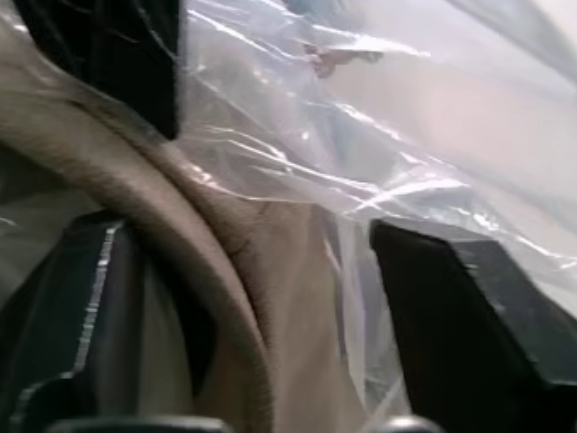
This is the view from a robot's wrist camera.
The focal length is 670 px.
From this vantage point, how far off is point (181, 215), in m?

Close to 0.097 meters.

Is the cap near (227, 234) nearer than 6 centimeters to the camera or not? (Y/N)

N

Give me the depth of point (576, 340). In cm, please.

Roughly 7.4 centimeters.

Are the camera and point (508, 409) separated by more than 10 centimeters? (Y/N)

N

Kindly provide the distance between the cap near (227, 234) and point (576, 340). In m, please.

approx 0.050 meters

